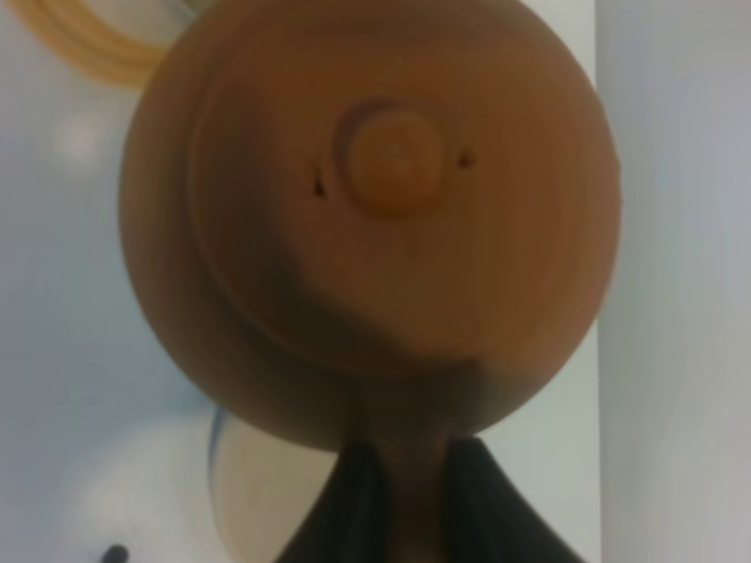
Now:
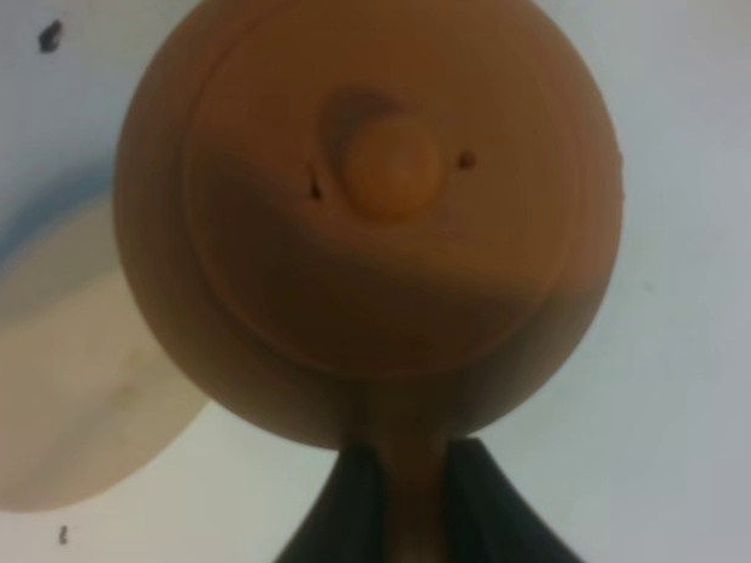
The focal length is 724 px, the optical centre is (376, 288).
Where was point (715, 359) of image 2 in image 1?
out of view
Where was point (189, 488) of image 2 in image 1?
hidden
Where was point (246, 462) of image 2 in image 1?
hidden
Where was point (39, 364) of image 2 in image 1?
[281, 455]
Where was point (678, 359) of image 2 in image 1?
out of view
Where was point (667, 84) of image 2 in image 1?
out of view
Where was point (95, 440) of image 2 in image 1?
hidden
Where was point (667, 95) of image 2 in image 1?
out of view
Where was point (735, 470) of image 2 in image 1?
out of view
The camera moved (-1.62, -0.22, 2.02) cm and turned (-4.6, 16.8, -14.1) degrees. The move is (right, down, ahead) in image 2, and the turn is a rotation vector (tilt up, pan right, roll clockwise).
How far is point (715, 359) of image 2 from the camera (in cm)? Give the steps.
Same point in image 1: out of view, so can't triangulate
Estimated depth ≈ 39.4 cm
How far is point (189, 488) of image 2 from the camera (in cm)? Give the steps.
Same point in image 1: hidden, so can't triangulate
Estimated depth ≈ 31.0 cm
